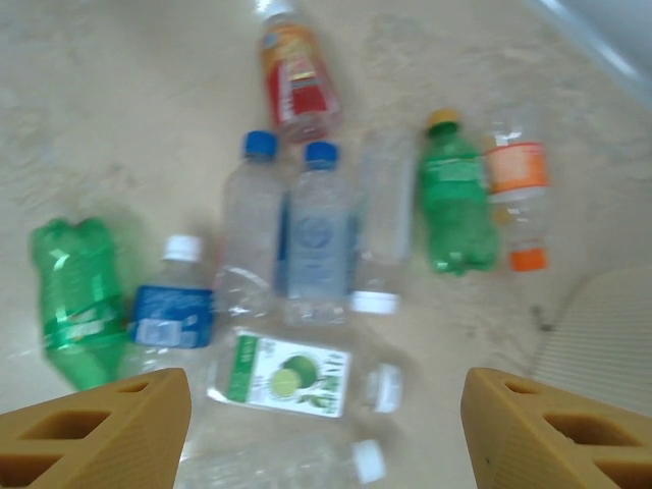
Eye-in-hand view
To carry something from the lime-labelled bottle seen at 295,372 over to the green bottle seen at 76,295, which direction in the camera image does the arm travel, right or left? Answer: Left
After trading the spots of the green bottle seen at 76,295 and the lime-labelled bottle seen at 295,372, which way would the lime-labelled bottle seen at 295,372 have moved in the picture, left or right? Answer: Left
